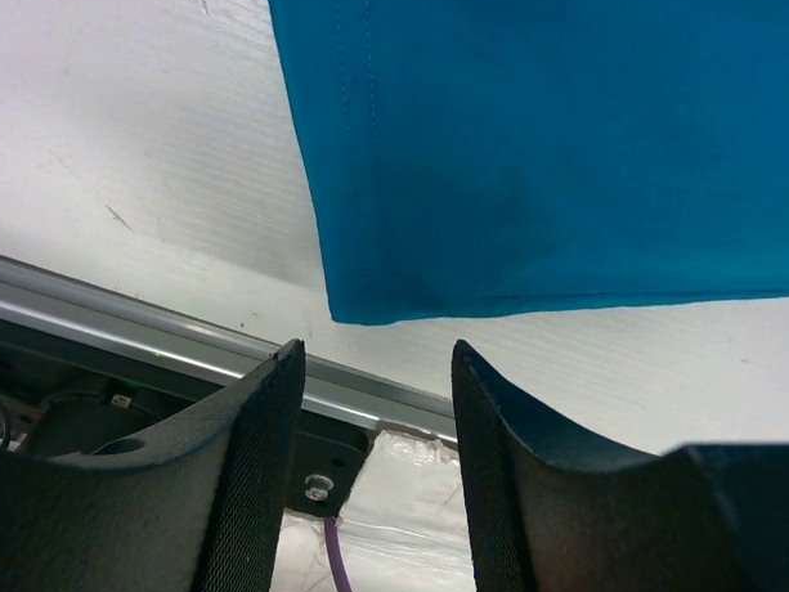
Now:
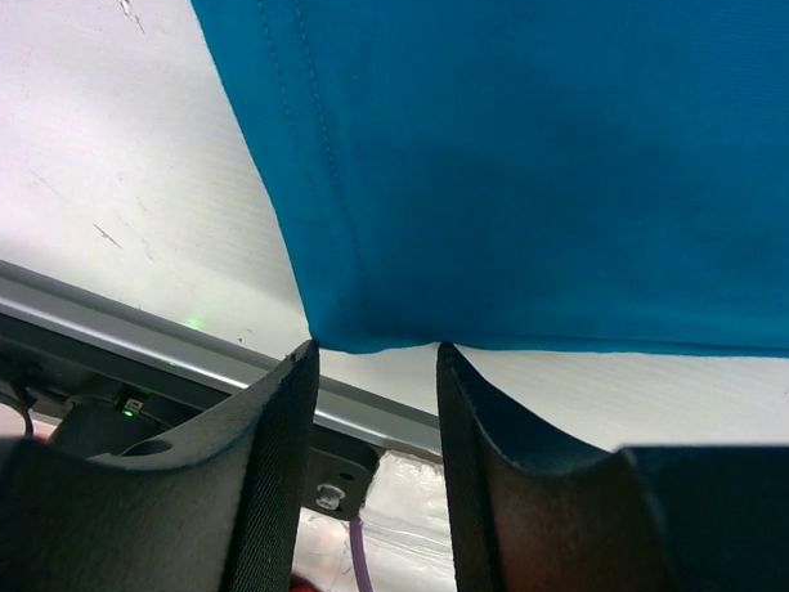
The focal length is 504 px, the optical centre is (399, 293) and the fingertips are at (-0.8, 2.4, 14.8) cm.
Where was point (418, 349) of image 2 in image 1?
[427, 322]
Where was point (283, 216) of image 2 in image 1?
[315, 192]
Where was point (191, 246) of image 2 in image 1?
[209, 225]
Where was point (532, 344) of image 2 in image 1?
[534, 305]
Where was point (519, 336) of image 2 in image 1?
[524, 297]
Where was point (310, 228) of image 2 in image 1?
[341, 201]
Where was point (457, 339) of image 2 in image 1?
[469, 309]
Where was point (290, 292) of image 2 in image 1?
[308, 270]
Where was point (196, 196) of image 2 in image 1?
[226, 173]
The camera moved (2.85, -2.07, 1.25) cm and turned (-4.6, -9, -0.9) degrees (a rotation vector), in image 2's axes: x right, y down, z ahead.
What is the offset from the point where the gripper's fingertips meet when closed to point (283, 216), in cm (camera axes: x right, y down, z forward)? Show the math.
In image 1: (315, 192)
Lens distortion: small
With the camera's turn undone = (315, 192) rotated by (4.6, 9, 0.9) degrees = (396, 150)
Shift in x = 396 − 283 = 113 px
Pixels from centre = 396 − 399 = -3 px
Depth = (focal length × move right − pixels from centre × move ahead) / shift = (504 × 2.85 − (-3) × 1.25) / 113 = (1436.4 − (-3.75)) / 113 = 1440.15 / 113 = 12.7 cm
Right of the camera = (x − centre x) × depth / focal length = (283 − 399) × 12.7 / 504 = -2.9 cm
Down from the camera = (y − centre y) × depth / focal length = (216 − 293) × 12.7 / 504 = -1.9 cm
From the fingertips = (right, down, depth) − fingertips = (-2.9, -1.9, 12.7) − (-0.8, 2.4, 14.8) = (-2.1, -4.3, -2.1) cm
Is that point where the fingertips would close? no
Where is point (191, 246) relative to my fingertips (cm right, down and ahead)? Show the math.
In image 1: (209, 225)
Lens distortion: small
With the camera's turn undone = (209, 225) rotated by (4.6, 9, 0.9) degrees = (294, 185)
Shift in x = 294 − 191 = 103 px
Pixels from centre = 294 − 399 = -105 px
Depth = (focal length × move right − pixels from centre × move ahead) / shift = (504 × 2.85 − (-105) × 1.25) / 103 = (1436.4 − (-131.25)) / 103 = 1567.65 / 103 = 15.2 cm
Right of the camera = (x − centre x) × depth / focal length = (191 − 399) × 15.2 / 504 = -6.3 cm
Down from the camera = (y − centre y) × depth / focal length = (246 − 293) × 15.2 / 504 = -1.4 cm
From the fingertips = (right, down, depth) − fingertips = (-6.3, -1.4, 15.2) − (-0.8, 2.4, 14.8) = (-5.5, -3.8, 0.4) cm
Is that point where the fingertips would close? no
